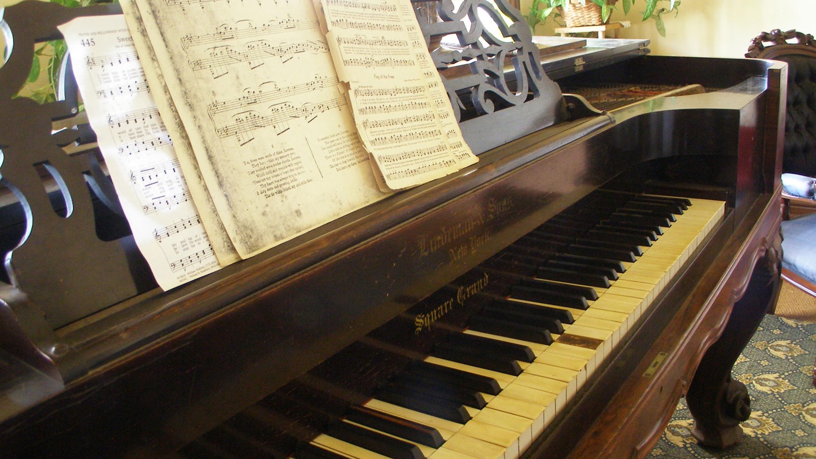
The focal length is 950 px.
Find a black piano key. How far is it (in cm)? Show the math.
Position in the image: (396, 426)
Opposite edges: (349, 411), (444, 441)
Span in the image = √((444 - 349)² + (441 - 411)²) = 100 px
Physical span ≈ 8.5 cm
Distance from the camera = focal length · physical span / span in the image = 950 · 8.5 / 100 = 80.8 cm
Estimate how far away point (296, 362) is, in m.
0.740
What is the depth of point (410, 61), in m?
0.914
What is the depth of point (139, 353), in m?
0.646
